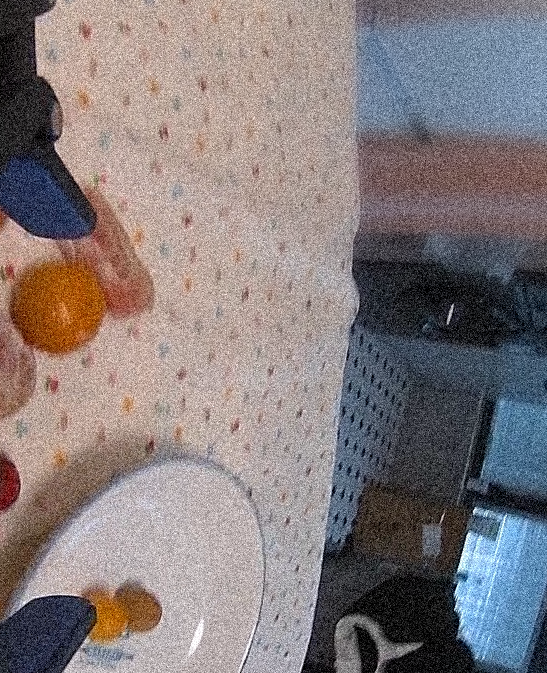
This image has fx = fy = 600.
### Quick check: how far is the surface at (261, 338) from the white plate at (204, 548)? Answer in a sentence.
The direct distance between the surface at (261, 338) and the white plate at (204, 548) works out to 14.1 cm.

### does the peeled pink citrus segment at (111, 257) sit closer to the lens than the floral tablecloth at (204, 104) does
Yes.

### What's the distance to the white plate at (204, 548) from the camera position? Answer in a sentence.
The camera depth at the white plate at (204, 548) is 33.9 cm.

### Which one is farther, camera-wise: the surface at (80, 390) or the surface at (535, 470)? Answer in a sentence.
Depth comparison of the surface at (80, 390) and the surface at (535, 470): the farther is the surface at (535, 470).

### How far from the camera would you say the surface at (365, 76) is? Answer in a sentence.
The surface at (365, 76) sits 100.7 cm from the camera.

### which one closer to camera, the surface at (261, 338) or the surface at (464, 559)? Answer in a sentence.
Measured from the camera, the closer of the surface at (261, 338) and the surface at (464, 559) is the surface at (261, 338).

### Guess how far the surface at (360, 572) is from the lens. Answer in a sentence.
By my estimate, the surface at (360, 572) is 121.2 cm from the camera.

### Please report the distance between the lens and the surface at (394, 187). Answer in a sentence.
The camera is separated from the surface at (394, 187) by 122.8 cm.

